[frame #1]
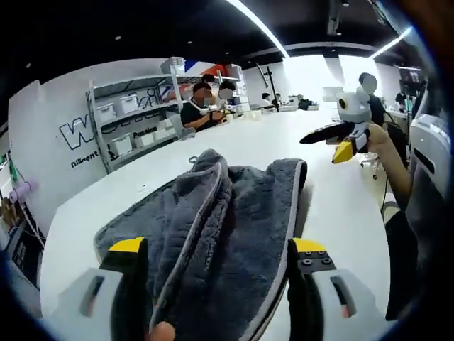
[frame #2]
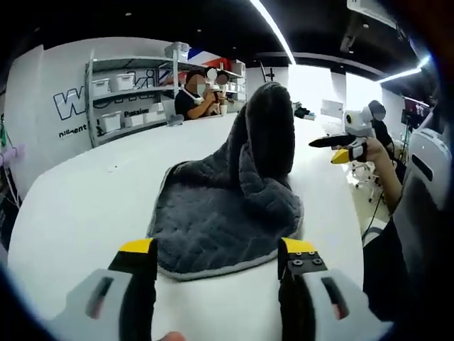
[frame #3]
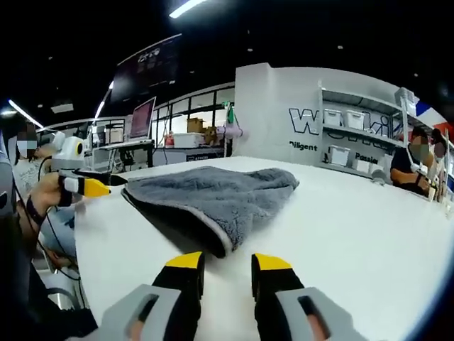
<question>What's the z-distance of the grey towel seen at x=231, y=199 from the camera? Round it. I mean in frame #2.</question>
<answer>approx. 23 cm</answer>
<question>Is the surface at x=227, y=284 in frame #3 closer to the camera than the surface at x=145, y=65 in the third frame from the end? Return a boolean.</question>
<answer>true</answer>
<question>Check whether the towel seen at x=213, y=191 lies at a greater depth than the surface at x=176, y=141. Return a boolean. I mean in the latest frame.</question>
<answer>false</answer>
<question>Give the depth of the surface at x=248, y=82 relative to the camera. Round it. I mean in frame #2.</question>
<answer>approx. 549 cm</answer>
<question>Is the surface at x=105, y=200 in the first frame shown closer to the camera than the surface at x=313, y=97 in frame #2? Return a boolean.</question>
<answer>true</answer>
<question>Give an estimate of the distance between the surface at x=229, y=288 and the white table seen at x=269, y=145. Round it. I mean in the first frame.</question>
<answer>approx. 51 cm</answer>
